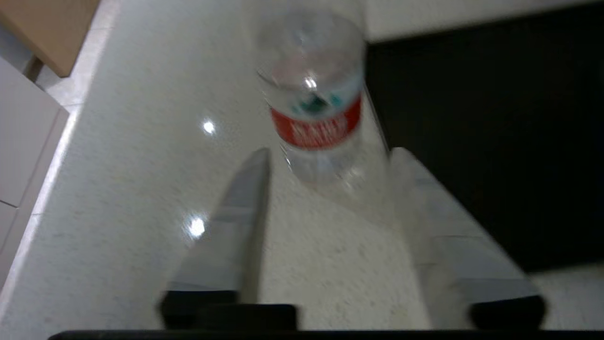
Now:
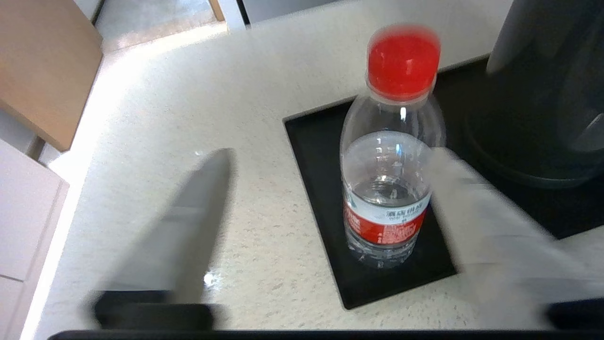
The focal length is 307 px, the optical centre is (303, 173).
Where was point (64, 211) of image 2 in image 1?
[63, 141]
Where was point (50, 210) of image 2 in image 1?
[47, 138]
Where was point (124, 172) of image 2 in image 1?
[134, 86]
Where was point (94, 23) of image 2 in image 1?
out of view
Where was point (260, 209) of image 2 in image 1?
hidden
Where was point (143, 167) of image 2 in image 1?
[158, 83]
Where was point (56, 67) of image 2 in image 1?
out of view
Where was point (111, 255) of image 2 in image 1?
[113, 182]
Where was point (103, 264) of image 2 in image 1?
[103, 192]
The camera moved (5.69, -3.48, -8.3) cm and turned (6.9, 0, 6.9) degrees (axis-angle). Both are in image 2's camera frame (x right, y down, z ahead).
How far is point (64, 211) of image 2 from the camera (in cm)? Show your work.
In image 1: (63, 141)
Lens distortion: small
Corrected for the turn = (63, 141) rotated by (-6.9, 0, -6.9) degrees = (63, 207)
Shift in y = 207 - 211 = -4 px, too small to triangulate
Depth ≈ 162.7 cm
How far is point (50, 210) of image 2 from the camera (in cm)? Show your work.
In image 1: (47, 138)
Lens distortion: small
Corrected for the turn = (47, 138) rotated by (-6.9, 0, -6.9) degrees = (47, 206)
Shift in y = 206 - 210 = -4 px, too small to triangulate
Depth ≈ 155.1 cm
